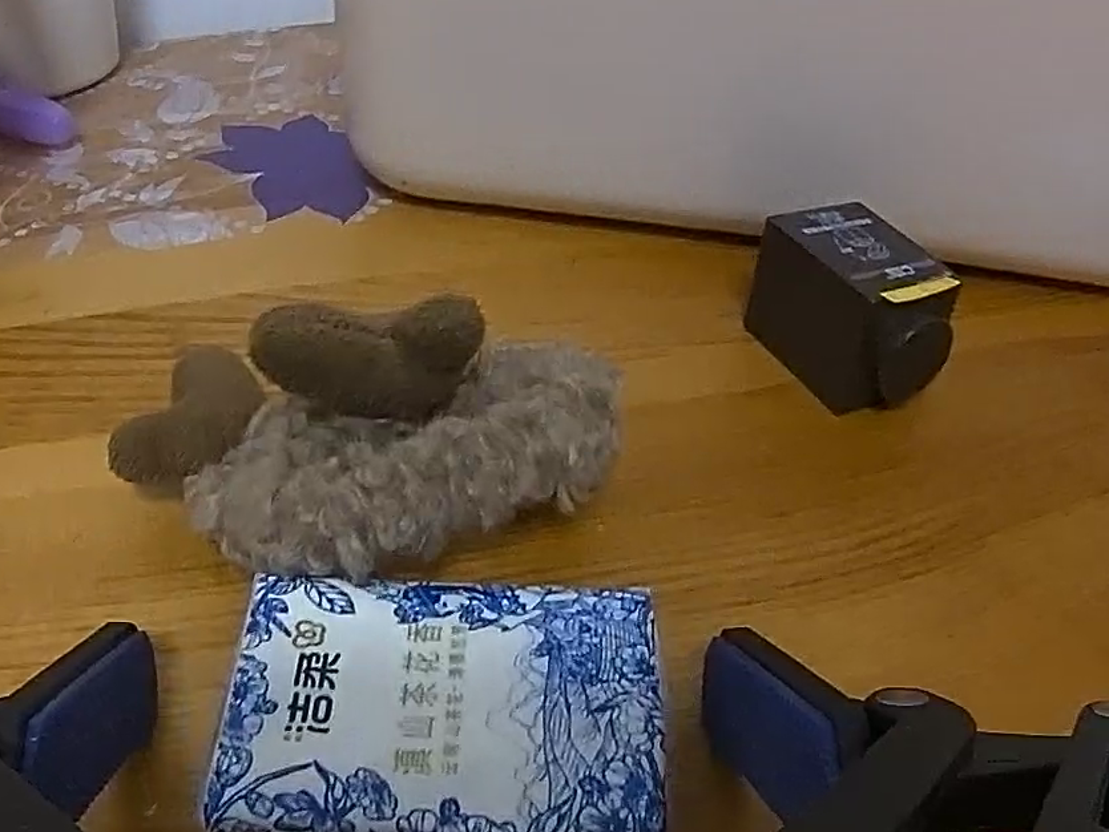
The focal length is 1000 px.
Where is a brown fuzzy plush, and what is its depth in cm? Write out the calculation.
Location: (383, 429)
Endpoints: (108, 452), (619, 427)
Size in pixels = √((619 - 108)² + (452 - 427)²) = 512 px
Physical size ≈ 9.5 cm
Depth = focal length · physical size / size in pixels = 1000 · 9.5 / 512 = 18.6 cm
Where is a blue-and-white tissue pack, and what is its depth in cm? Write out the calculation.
Location: (443, 728)
Endpoints: (215, 728), (667, 746)
Size in pixels = √((667 - 215)² + (746 - 728)²) = 452 px
Physical size ≈ 6.1 cm
Depth = focal length · physical size / size in pixels = 1000 · 6.1 / 452 = 13.5 cm
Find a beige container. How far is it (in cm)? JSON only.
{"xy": [755, 31], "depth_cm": 22.3}
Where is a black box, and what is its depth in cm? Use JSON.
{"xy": [849, 310], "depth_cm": 20.4}
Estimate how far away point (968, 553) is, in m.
0.183
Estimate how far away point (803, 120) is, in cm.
23.8
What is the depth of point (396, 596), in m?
0.145
